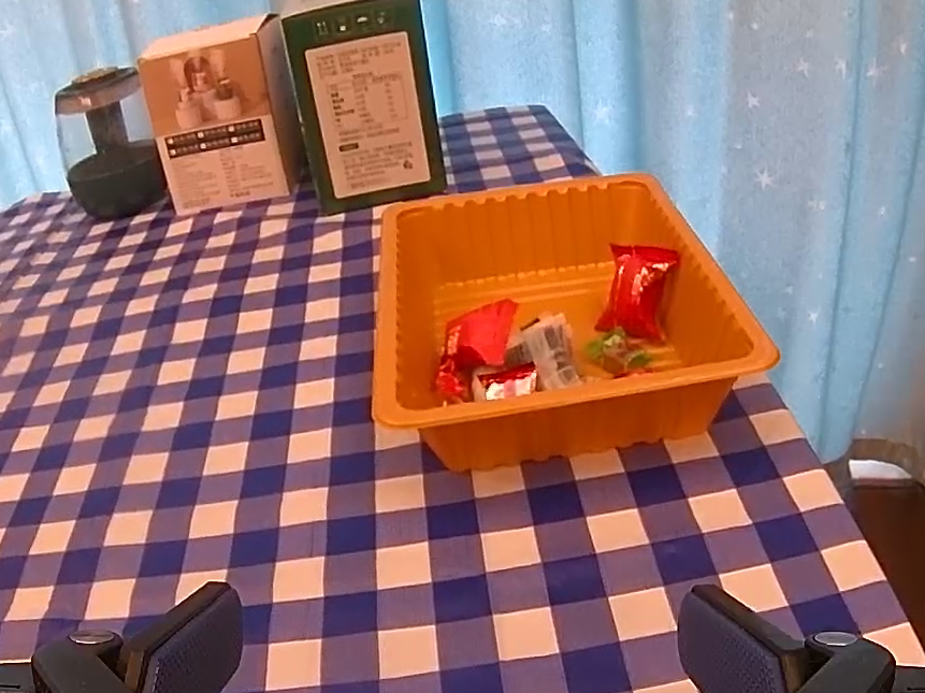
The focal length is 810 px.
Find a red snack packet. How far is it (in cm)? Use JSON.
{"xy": [638, 268], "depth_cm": 51.7}
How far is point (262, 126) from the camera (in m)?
0.773
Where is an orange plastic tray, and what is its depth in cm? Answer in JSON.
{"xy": [537, 248], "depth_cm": 61.5}
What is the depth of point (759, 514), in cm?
40.0
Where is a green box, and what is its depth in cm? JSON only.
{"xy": [352, 34], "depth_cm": 65.8}
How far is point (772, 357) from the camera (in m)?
0.398
